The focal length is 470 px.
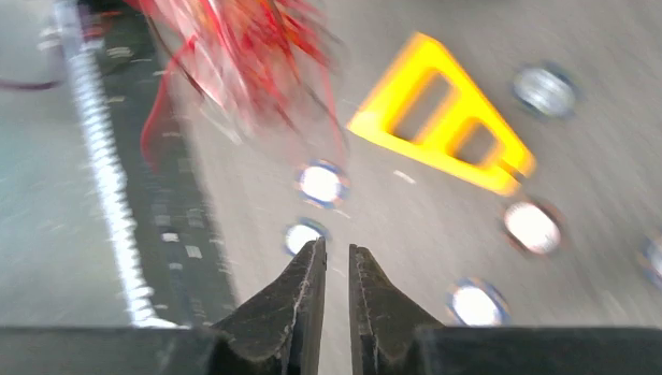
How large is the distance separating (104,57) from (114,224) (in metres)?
0.197

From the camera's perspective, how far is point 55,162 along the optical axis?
1.864 ft

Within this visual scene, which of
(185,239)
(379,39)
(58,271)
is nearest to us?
(379,39)

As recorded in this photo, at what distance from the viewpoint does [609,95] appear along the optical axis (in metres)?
0.322

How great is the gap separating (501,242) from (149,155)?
367 millimetres

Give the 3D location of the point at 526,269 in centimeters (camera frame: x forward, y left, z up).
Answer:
(33.1, -14.2, -5.9)

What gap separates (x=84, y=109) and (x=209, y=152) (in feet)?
0.648

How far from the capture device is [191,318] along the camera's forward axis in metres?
0.453

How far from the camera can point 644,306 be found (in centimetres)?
29.7

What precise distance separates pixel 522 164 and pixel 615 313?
0.118 meters

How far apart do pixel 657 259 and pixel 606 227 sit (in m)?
0.036

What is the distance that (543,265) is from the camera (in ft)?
1.072

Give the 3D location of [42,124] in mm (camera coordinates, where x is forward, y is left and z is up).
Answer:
(588, 359, 79)

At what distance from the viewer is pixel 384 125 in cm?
37.7

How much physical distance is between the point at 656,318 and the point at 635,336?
1.085 feet

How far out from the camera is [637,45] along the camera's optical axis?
318 millimetres

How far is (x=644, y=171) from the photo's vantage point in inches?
12.09

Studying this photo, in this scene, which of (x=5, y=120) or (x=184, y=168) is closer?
(x=184, y=168)

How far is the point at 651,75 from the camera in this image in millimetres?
312

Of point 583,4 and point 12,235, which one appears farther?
point 12,235

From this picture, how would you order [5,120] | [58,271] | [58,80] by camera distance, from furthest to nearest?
[5,120], [58,80], [58,271]

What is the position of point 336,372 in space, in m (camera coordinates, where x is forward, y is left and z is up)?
(0.384, -0.005, -0.155)
